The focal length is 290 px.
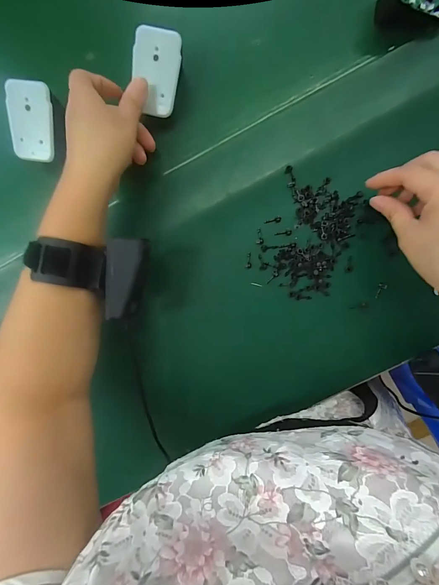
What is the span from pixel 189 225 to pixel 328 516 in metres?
0.265

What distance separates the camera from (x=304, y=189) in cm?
30.6

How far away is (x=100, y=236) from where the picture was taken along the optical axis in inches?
9.68

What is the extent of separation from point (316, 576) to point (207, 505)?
2.60 inches

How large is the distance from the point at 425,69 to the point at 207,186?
0.239m

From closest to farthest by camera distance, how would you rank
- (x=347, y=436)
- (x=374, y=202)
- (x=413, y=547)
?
(x=413, y=547), (x=347, y=436), (x=374, y=202)

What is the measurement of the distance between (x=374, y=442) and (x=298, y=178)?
0.246m

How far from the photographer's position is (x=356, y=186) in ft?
1.002

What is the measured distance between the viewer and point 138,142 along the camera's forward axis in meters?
0.288

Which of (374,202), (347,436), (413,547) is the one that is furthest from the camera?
(374,202)

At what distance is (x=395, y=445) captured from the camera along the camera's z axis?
210 mm

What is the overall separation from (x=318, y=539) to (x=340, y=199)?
0.285m

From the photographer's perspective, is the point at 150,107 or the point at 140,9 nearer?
the point at 150,107

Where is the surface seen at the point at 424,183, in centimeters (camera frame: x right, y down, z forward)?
(15.4, -8.2, 22.2)

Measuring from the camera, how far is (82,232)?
229 millimetres

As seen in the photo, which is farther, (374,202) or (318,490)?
(374,202)

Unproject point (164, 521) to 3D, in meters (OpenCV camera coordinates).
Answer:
(-0.032, 0.133, 0.170)

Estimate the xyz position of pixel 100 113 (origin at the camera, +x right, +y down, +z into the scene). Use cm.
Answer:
(-9.4, -14.1, 23.3)

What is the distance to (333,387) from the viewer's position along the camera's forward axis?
12.74 inches

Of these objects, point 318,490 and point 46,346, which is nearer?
point 318,490

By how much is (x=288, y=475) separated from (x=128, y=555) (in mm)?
99

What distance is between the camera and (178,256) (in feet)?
1.041

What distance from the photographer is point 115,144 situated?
238 millimetres
